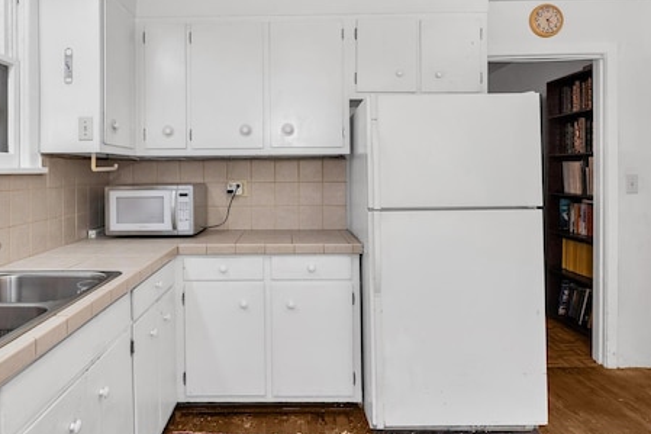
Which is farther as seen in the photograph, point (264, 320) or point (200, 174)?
point (200, 174)

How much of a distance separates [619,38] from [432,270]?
2.05m

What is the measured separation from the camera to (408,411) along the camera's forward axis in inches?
89.2

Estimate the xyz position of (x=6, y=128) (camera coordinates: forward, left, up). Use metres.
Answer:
(1.97, 1.40, 0.39)

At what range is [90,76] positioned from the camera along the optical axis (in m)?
2.12

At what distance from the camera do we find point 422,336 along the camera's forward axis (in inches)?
88.5

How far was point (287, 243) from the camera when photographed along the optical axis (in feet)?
7.96

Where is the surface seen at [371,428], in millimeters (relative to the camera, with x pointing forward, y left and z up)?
(2329, -207, -988)

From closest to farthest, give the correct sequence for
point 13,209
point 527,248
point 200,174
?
1. point 13,209
2. point 527,248
3. point 200,174

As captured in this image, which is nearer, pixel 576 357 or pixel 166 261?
pixel 166 261

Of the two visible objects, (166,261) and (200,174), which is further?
(200,174)

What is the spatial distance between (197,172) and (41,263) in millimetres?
1231

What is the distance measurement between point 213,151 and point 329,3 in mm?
1043

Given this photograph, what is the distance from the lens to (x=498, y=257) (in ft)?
7.44

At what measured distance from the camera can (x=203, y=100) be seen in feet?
8.57

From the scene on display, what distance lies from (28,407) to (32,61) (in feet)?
5.50

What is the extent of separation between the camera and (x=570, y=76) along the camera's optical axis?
4.02 meters

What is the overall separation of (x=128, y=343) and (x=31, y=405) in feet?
2.09

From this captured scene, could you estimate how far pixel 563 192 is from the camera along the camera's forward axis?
4.32m

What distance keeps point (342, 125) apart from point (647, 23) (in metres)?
2.02

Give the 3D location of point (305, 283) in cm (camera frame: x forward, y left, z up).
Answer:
(243, 11, -33)

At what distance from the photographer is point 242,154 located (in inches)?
105

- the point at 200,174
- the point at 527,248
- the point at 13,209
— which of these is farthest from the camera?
the point at 200,174
